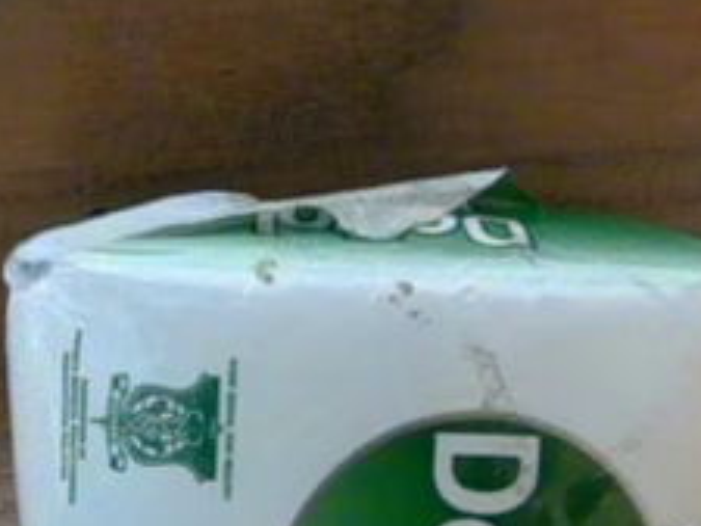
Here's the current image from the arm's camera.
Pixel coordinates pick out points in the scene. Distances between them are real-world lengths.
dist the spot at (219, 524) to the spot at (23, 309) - 2.0 cm
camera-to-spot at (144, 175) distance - 9.4 cm
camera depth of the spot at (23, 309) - 7.0 cm
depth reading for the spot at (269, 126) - 9.4 cm
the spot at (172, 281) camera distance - 6.9 cm
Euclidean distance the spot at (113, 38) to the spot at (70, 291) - 3.3 cm
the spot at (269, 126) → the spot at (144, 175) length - 1.2 cm
